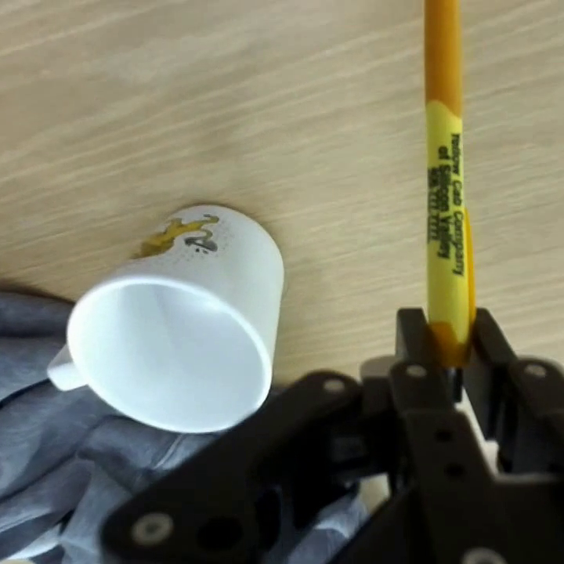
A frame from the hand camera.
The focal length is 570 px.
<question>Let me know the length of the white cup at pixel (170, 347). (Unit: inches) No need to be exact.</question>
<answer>5 inches end to end.</answer>
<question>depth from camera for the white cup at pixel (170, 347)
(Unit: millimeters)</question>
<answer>The camera is 310 millimeters from the white cup at pixel (170, 347).</answer>
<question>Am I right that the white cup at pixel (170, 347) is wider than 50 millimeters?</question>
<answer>yes</answer>
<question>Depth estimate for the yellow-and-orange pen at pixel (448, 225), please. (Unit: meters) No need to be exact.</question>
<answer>I'd estimate 0.15 meters.</answer>
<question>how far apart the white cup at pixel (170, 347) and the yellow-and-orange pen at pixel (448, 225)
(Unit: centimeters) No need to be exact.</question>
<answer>I get 20 centimeters.</answer>
